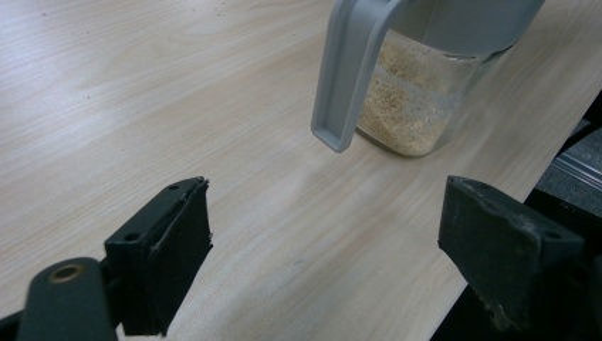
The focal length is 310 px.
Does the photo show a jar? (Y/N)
Y

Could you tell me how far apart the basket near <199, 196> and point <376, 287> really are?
This photo doesn't show any basket.

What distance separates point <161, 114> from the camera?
approximately 193 mm

